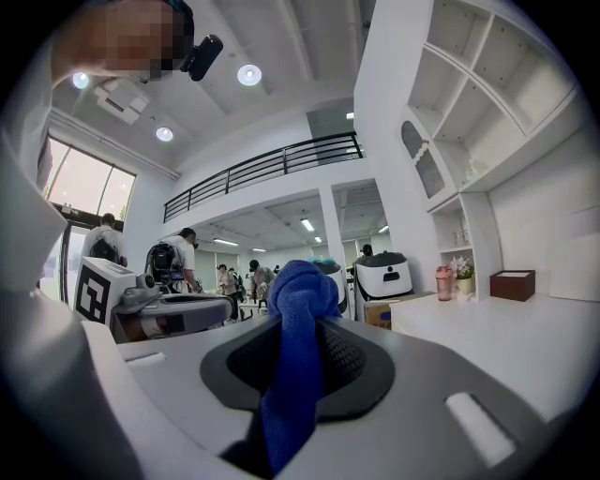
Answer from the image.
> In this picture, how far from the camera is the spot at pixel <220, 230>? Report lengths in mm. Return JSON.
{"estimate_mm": 4175}
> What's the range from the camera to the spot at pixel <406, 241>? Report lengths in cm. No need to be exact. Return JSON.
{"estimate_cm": 145}
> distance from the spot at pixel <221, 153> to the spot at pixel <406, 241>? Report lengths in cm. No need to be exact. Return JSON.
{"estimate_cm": 445}
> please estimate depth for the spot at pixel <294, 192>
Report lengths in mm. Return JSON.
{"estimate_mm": 2376}
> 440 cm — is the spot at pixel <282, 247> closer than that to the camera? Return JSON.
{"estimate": false}
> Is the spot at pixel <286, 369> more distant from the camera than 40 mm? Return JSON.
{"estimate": true}
